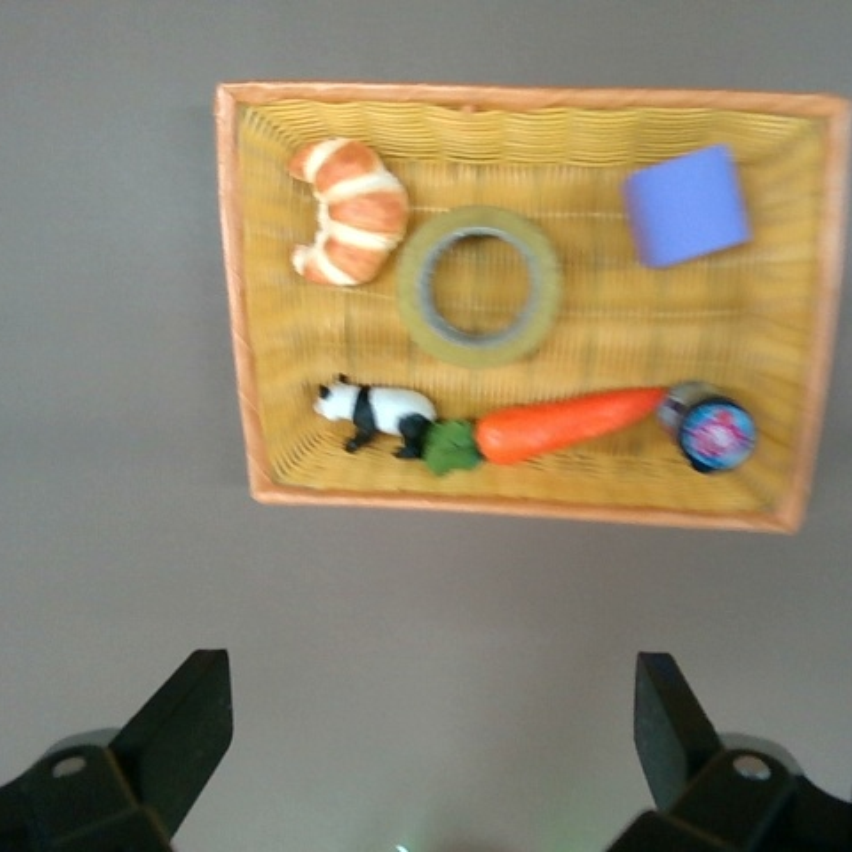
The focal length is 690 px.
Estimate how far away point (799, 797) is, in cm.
10.0
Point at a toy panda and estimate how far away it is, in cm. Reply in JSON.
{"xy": [402, 412], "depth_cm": 51.4}
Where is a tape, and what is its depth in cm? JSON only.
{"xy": [457, 347], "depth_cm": 48.4}
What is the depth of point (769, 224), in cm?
47.0
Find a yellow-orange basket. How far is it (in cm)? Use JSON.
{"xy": [741, 318], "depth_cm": 50.2}
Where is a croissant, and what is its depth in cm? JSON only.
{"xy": [361, 213], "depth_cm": 46.1}
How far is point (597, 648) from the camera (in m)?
0.592
